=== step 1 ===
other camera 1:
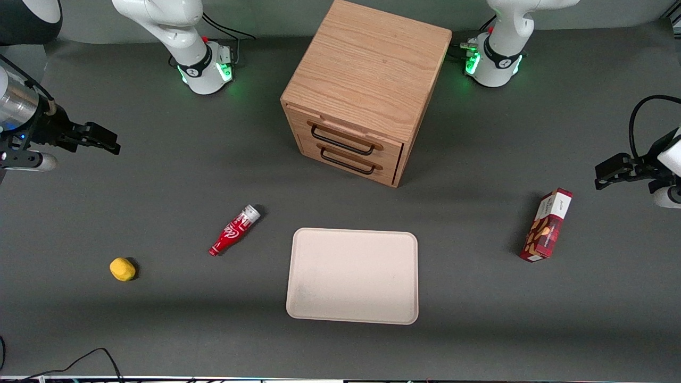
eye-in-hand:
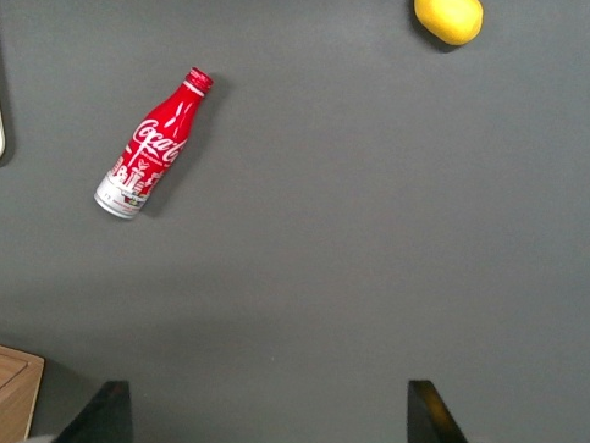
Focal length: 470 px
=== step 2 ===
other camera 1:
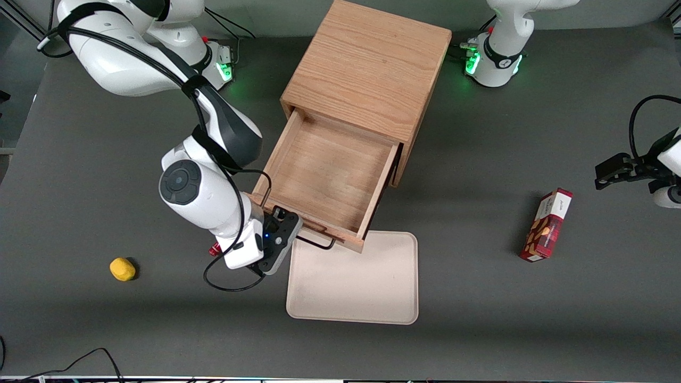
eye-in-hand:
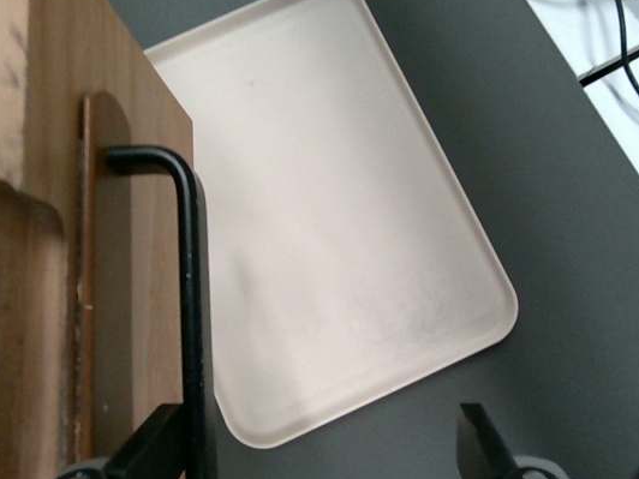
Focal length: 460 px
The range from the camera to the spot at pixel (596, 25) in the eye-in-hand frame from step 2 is 45cm.
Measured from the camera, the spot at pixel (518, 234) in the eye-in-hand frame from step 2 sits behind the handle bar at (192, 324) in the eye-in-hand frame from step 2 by 26cm.
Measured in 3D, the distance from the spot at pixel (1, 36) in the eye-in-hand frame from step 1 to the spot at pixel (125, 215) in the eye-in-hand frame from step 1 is 25cm.
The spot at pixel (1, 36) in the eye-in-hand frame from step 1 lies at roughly 53cm from the camera.
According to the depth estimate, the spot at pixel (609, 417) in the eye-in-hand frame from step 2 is 38cm from the camera.
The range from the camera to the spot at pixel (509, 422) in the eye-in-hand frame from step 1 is 65cm.
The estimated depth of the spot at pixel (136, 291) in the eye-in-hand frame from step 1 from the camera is 60cm.
